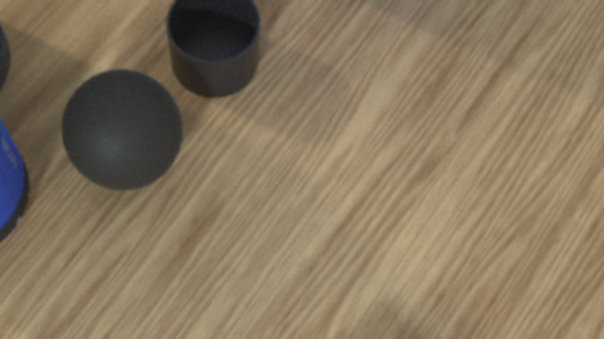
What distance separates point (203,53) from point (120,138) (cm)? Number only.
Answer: 8.3
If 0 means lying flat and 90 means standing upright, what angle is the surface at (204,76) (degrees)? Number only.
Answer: 90
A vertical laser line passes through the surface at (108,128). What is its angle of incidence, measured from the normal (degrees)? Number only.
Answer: 25
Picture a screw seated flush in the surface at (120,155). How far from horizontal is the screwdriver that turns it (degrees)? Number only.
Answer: 39
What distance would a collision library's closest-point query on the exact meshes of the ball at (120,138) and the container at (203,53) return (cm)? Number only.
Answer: 1.8
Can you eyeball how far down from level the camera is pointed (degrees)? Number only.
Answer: 66
